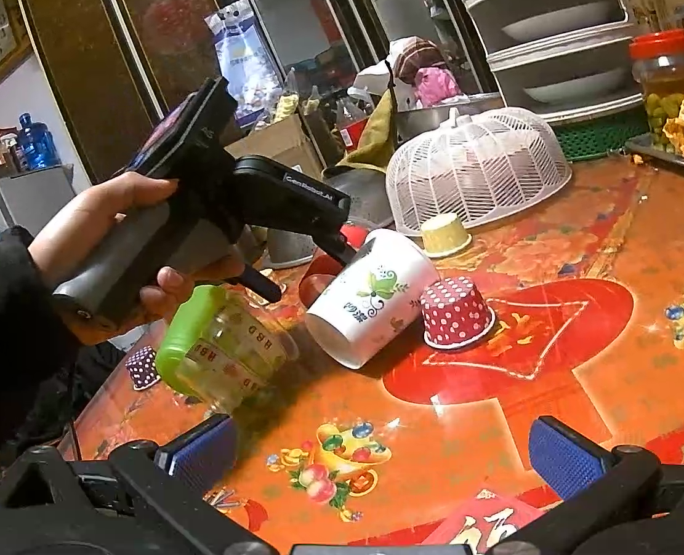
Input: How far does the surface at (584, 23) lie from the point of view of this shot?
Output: I'd estimate 0.462 m.
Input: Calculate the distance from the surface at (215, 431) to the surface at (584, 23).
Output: Best guess: 0.611 m.
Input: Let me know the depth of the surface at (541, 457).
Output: About 0.112 m.
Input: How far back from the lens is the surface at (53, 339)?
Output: The surface at (53, 339) sits about 0.215 m away.
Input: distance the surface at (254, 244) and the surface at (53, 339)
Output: Best guess: 0.552 m.
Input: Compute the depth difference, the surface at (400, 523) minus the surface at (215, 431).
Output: Around 0.066 m, I think.
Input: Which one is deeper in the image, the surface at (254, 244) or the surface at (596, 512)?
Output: The surface at (254, 244) is the more distant one.
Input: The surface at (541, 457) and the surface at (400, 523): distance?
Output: Close to 0.094 m.
